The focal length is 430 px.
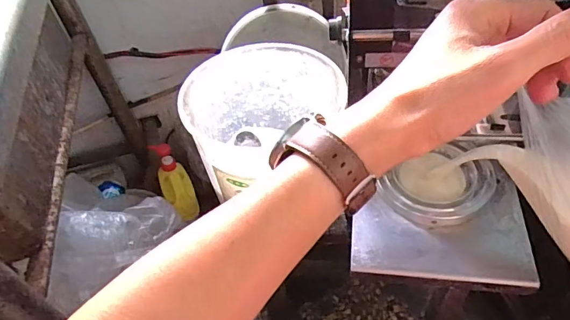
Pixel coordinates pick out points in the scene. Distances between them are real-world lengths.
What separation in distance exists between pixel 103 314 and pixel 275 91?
51.0 cm

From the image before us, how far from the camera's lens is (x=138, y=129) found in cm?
101.4

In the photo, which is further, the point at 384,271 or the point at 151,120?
the point at 151,120

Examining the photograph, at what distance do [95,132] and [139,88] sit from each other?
0.16 meters

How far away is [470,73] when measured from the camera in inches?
8.99

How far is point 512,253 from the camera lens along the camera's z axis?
43.2 centimetres

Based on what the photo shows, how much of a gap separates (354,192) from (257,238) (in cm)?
6.1

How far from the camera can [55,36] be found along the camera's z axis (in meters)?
0.70

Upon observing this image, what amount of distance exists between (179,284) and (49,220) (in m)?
0.41

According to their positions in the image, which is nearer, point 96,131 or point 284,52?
point 284,52

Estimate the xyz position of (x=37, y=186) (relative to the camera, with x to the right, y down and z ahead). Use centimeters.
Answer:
(-29.7, 3.1, 51.8)

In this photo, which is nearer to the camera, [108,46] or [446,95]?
[446,95]

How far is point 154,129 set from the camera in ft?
3.54

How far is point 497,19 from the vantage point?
25.5 cm

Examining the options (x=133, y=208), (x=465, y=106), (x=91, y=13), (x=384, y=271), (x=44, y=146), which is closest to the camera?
(x=465, y=106)

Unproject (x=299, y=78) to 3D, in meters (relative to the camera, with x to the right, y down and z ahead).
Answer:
(0.022, -0.122, 0.642)

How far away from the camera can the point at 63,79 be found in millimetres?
688

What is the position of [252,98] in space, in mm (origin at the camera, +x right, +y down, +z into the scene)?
(-51, -97, 676)

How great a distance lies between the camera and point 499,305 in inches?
35.71

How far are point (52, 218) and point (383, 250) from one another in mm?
411

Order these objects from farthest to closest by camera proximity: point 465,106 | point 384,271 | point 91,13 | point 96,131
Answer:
1. point 96,131
2. point 91,13
3. point 384,271
4. point 465,106

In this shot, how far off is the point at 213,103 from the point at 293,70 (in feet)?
0.42

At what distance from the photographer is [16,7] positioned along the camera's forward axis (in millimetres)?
378
